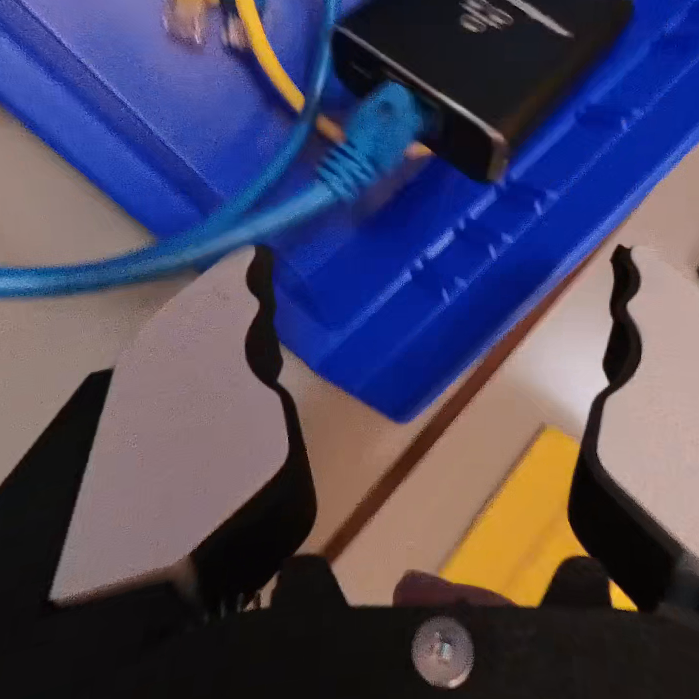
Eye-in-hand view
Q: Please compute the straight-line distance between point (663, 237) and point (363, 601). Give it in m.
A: 0.31 metres
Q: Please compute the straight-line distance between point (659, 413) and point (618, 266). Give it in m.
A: 0.05 metres
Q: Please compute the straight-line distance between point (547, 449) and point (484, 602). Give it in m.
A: 0.10 metres
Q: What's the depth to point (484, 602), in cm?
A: 29 centimetres
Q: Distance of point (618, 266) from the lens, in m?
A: 0.11 metres
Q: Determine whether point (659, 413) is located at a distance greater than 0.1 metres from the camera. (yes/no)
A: no
